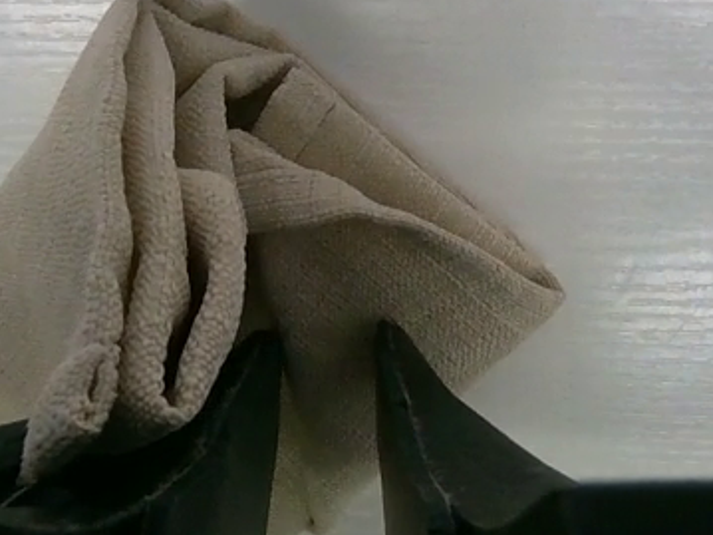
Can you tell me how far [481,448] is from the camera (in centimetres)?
8.9

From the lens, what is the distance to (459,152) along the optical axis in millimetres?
150

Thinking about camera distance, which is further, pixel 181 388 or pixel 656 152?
pixel 656 152

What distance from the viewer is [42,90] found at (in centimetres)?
15.9

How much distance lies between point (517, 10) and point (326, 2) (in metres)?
0.035

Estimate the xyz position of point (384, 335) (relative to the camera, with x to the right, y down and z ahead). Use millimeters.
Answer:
(5, 12, 139)

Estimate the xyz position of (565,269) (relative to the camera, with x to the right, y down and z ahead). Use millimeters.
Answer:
(41, 0, 154)

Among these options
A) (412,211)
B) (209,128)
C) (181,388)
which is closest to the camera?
(181,388)

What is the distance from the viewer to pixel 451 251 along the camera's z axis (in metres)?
0.141

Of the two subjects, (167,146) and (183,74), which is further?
(183,74)

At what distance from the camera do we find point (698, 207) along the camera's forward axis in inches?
5.76

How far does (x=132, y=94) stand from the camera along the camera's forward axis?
0.369 ft

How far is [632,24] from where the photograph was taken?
0.453 ft

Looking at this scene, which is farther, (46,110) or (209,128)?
(46,110)

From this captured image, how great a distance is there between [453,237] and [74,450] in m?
0.079

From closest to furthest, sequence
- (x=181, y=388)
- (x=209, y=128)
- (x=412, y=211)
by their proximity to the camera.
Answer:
(x=181, y=388) < (x=209, y=128) < (x=412, y=211)

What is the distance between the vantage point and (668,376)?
15.7 centimetres

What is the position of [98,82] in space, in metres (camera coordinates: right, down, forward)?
(-0.037, -0.026, 0.111)

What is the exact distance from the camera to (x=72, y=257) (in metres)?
0.109

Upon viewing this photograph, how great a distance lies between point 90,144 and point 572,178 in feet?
0.288

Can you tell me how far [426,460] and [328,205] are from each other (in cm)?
5.9

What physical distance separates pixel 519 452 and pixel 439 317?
59mm

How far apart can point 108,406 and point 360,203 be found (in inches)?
2.46
